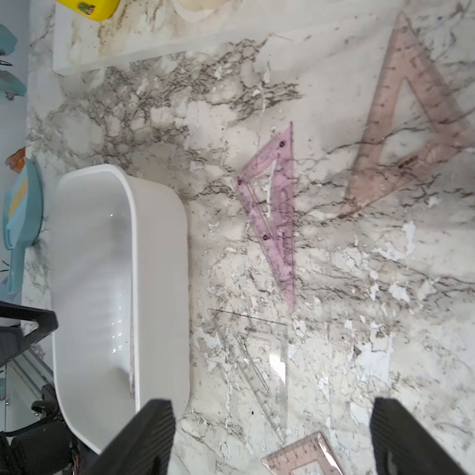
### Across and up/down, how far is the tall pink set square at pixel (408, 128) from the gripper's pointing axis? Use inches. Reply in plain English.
You'd move 3.3 in to the right and 2.5 in up.

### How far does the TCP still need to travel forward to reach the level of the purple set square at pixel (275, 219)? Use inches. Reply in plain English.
Close to 6.3 in.

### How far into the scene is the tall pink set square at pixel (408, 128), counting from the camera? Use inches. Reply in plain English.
Looks like 7.3 in.

